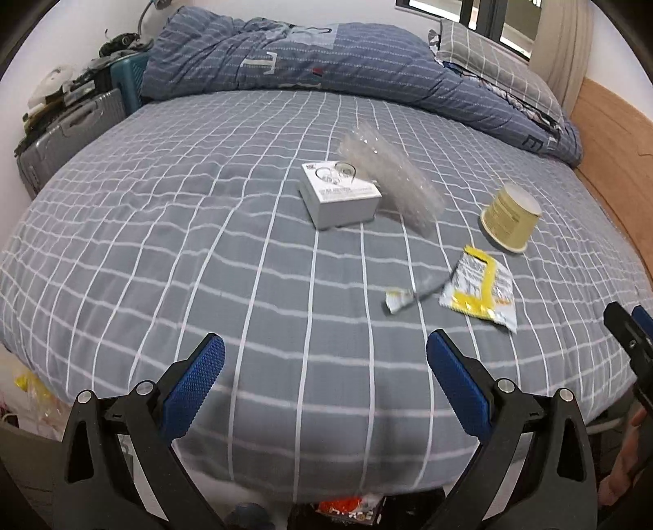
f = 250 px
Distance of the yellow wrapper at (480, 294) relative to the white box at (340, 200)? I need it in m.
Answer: 0.171 m or so.
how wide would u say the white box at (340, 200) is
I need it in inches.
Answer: roughly 3.2 in
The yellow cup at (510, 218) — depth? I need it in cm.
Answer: 24.7 cm or so.
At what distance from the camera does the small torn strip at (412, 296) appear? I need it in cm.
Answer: Roughly 21.5 cm.
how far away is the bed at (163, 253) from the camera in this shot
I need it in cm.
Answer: Roughly 21.8 cm from the viewpoint.
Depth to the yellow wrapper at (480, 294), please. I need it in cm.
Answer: Estimated at 21.9 cm.
